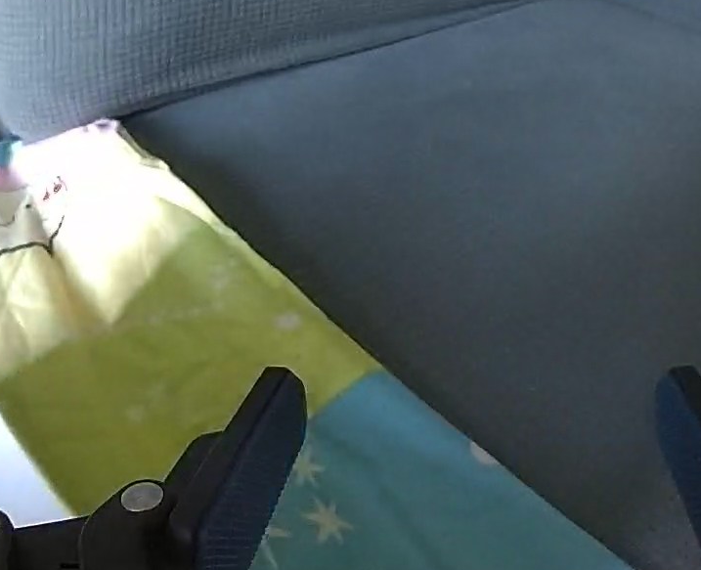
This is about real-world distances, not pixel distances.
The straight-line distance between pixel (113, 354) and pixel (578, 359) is 8.2 in.
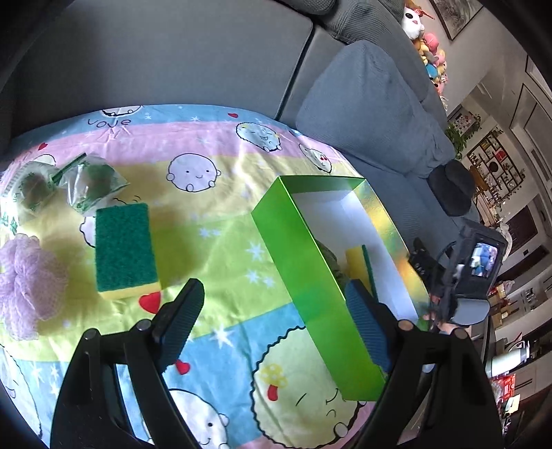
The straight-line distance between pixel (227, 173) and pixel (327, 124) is 12.7 in.
